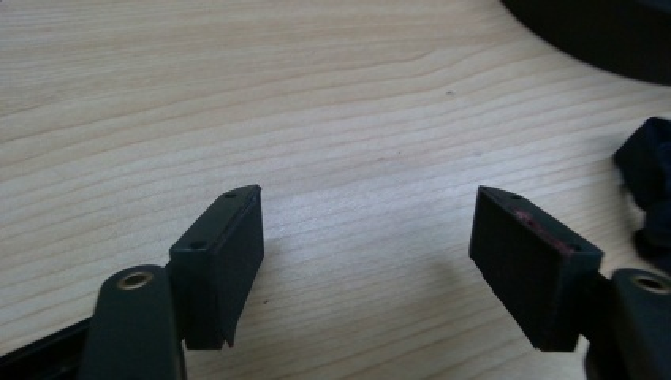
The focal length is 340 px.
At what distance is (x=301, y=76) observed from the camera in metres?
0.15

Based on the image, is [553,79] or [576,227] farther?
[553,79]

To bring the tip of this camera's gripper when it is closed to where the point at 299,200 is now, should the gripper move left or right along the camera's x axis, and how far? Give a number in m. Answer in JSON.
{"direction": "left", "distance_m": 0.022}

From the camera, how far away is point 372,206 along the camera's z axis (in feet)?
0.39

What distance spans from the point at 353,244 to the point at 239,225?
1.84 inches

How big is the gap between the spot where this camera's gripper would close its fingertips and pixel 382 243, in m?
0.01

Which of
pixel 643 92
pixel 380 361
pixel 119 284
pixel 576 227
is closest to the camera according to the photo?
pixel 119 284

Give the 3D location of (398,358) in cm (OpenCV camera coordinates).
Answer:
(1.8, 4.8, 9.8)

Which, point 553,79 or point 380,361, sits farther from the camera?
point 553,79

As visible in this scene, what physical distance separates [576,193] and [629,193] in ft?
0.07

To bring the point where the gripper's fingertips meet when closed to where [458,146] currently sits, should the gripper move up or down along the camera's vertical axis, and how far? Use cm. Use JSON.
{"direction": "up", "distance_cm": 2.5}

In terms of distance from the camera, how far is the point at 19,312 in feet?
0.32

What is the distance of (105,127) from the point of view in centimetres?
12.8

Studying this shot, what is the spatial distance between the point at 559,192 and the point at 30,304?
0.18 meters

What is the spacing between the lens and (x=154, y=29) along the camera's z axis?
154 mm

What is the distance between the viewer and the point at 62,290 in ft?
0.33

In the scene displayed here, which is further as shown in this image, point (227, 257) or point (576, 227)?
point (576, 227)

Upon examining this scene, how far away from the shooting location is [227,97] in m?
0.14

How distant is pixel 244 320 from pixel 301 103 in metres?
0.08

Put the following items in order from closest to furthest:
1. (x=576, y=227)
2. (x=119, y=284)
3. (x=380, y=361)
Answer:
(x=119, y=284)
(x=380, y=361)
(x=576, y=227)

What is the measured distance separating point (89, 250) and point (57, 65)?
87 millimetres

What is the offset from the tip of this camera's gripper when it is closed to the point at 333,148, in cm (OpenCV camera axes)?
(-1.1, -2.3, 1.6)

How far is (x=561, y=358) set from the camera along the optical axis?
9.9 centimetres

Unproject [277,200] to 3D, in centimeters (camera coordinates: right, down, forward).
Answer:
(-2.0, 0.3, 11.9)

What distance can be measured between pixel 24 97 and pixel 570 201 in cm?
21.0

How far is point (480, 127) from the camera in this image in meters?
0.14

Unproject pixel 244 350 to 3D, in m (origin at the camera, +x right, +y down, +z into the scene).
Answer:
(-0.026, 0.045, 0.097)
